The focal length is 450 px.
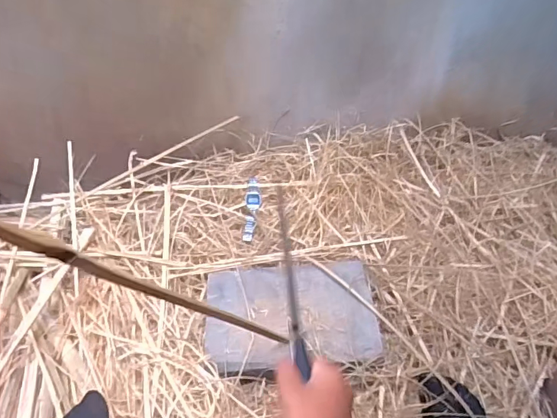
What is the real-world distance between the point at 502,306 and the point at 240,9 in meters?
0.72

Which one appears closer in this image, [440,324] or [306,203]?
[440,324]

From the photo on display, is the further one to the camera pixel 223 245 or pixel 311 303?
pixel 223 245

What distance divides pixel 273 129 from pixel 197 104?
0.17 meters

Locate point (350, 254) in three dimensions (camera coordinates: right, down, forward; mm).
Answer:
(134, 86, 852)

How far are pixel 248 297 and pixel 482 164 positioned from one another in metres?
0.63

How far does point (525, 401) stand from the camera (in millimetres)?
746

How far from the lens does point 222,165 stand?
1002mm

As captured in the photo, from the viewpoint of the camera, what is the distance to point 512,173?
1.03m

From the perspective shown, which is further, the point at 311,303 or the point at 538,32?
the point at 538,32

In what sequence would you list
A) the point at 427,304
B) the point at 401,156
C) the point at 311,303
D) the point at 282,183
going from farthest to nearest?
the point at 401,156 > the point at 282,183 > the point at 427,304 > the point at 311,303

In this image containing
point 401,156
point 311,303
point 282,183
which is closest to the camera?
point 311,303

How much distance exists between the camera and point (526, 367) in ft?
2.49

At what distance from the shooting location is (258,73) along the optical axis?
92.5 cm

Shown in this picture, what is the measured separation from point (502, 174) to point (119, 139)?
0.85 metres

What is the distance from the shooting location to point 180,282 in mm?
848

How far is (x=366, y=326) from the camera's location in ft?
2.34

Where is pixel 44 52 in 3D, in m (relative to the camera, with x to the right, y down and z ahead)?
(-0.454, -0.302, 0.847)

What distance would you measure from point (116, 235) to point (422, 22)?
0.74 m

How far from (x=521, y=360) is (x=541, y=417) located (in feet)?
0.28

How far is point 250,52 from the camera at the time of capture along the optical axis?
0.90 meters

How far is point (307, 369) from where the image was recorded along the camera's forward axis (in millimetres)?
475

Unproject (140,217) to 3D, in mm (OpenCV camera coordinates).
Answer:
(-288, 18, 924)
